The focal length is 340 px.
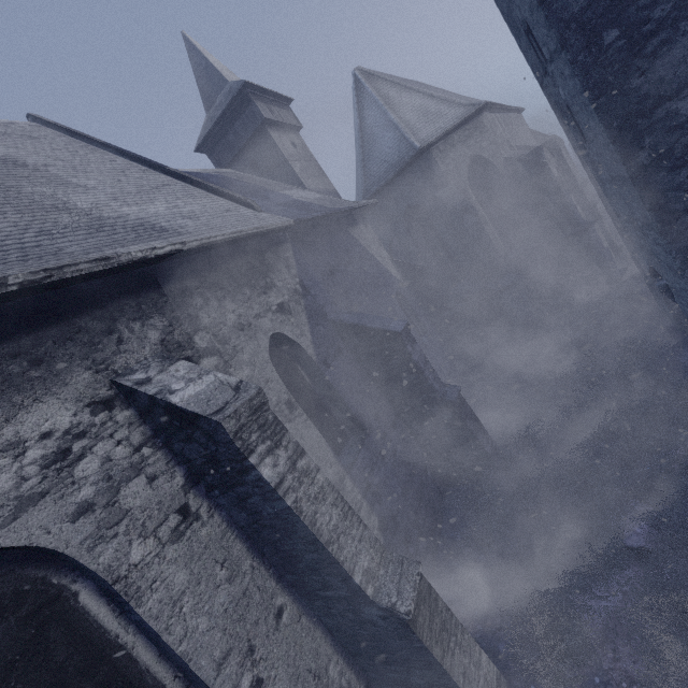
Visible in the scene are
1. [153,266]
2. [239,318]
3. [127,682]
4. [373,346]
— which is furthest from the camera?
[373,346]

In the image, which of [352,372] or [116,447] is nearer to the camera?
[116,447]

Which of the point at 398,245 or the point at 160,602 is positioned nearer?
the point at 160,602

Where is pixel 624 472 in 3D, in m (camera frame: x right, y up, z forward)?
(4.60, -2.11, 5.64)

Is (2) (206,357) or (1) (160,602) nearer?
(1) (160,602)

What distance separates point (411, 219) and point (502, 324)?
5350mm

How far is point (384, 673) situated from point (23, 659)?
12.6ft

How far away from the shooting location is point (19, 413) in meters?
3.17

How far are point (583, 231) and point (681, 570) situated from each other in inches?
422

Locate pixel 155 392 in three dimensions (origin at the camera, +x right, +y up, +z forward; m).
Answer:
(-2.02, -0.52, 3.68)

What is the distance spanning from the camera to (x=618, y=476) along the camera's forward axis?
5.91 meters

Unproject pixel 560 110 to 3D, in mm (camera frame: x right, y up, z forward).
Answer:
(4705, 5079, 7473)

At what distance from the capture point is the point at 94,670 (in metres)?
3.09

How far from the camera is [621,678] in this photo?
386 cm

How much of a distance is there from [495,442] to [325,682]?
5590mm

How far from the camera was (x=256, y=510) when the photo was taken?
387cm

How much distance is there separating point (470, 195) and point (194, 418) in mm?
11982

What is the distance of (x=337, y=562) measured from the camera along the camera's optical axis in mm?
3711

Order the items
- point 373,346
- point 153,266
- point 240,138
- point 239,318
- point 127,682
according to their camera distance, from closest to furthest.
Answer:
point 127,682
point 153,266
point 239,318
point 373,346
point 240,138

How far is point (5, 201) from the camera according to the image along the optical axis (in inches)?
192

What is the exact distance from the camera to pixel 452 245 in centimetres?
1284

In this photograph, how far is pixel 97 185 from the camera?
252 inches

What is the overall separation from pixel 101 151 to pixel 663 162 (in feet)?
37.9
